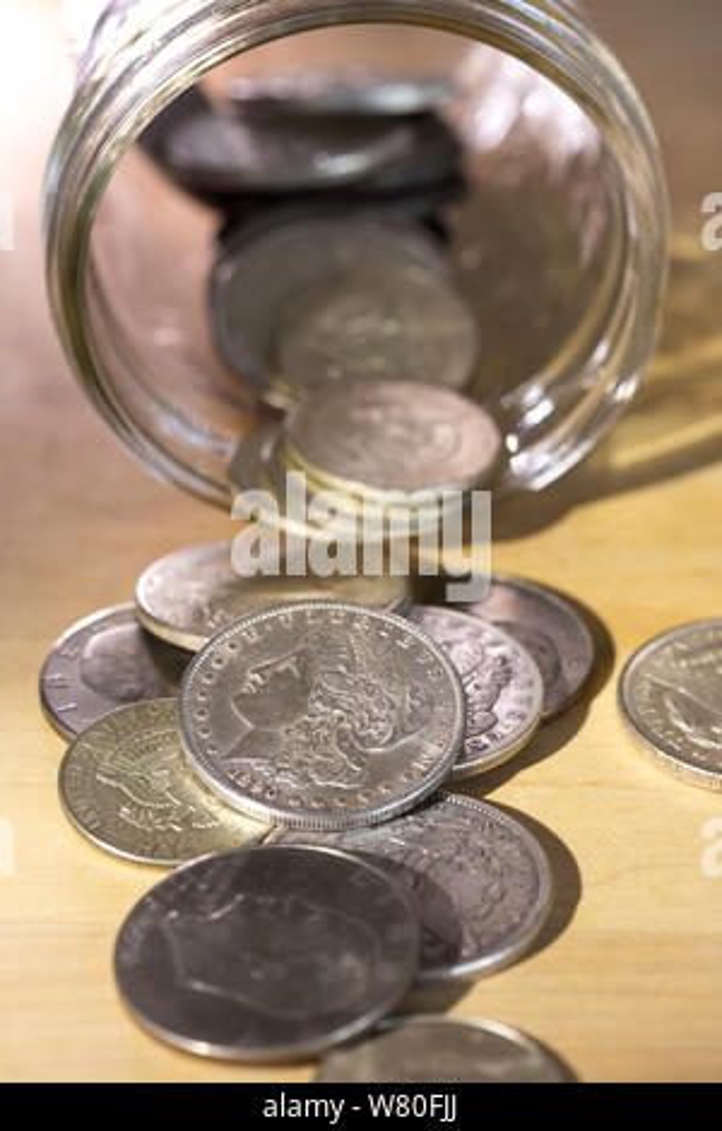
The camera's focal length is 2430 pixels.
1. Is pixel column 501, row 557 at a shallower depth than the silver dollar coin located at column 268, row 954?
no
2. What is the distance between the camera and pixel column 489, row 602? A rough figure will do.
38 cm
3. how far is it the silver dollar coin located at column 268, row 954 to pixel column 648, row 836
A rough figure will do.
6 cm
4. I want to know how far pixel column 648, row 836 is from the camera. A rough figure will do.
34 cm
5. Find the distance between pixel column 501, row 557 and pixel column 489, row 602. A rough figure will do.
2 cm
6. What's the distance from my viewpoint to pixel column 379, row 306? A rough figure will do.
45 cm
